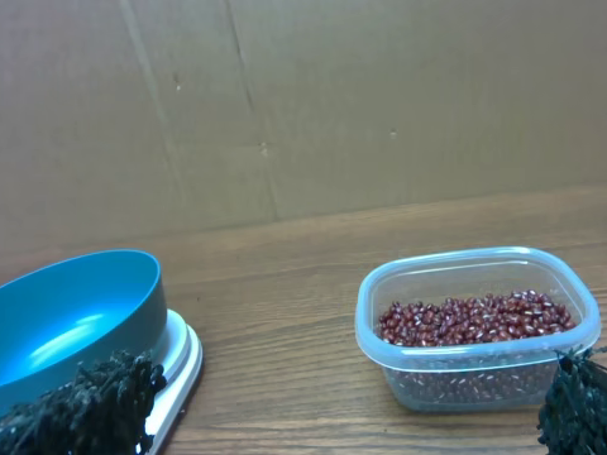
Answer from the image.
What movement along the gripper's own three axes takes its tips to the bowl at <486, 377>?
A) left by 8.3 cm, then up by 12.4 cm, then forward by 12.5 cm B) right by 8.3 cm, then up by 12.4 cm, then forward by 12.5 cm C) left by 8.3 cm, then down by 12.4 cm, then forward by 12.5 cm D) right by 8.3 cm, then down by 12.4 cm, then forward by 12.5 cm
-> D) right by 8.3 cm, then down by 12.4 cm, then forward by 12.5 cm
